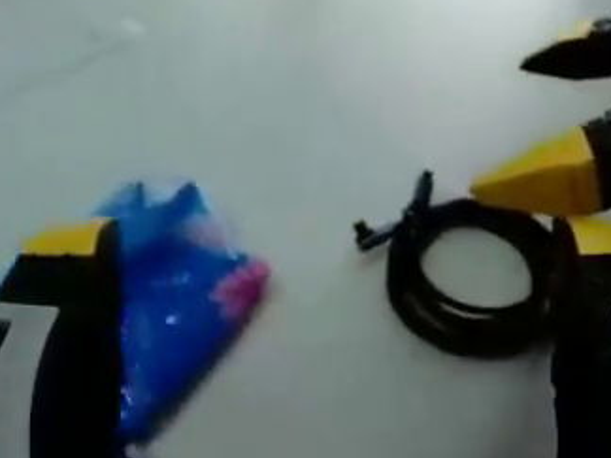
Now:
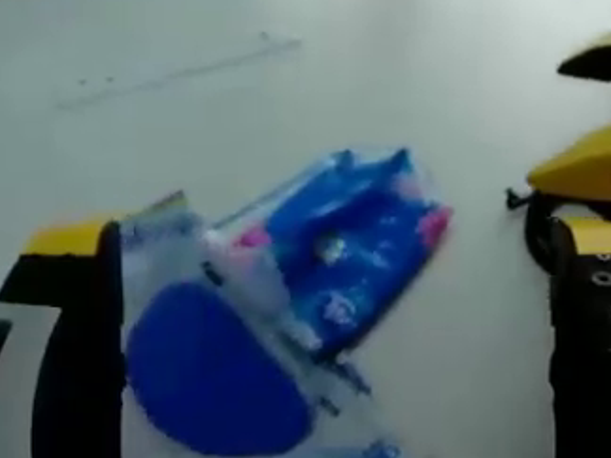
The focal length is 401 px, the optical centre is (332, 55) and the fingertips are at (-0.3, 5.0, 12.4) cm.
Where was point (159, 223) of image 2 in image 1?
out of view
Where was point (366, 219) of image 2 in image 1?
[157, 276]
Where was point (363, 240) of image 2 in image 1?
[152, 304]
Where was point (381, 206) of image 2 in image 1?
[176, 259]
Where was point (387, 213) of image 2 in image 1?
[181, 269]
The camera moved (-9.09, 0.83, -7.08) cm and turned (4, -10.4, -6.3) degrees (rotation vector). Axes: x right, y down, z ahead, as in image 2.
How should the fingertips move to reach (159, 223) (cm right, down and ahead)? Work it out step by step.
Match in image 1: out of view, so can't triangulate
Depth by eye ≈ 21.3 cm
Right of the camera ≈ -10.6 cm
Down from the camera ≈ 10.3 cm
From the fingertips = (right, down, depth) - fingertips = (-10.6, 10.3, 21.3) - (-0.3, 5.0, 12.4) = (-10.3, 5.3, 8.9) cm
Between the fingers? no
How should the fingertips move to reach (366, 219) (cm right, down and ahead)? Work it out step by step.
Match in image 1: (157, 276)
Lens distortion: too large to triangulate
Depth by eye ≈ 23.1 cm
Right of the camera ≈ 2.1 cm
Down from the camera ≈ 10.1 cm
From the fingertips = (right, down, depth) - fingertips = (2.1, 10.1, 23.1) - (-0.3, 5.0, 12.4) = (2.4, 5.1, 10.7) cm
Between the fingers? no
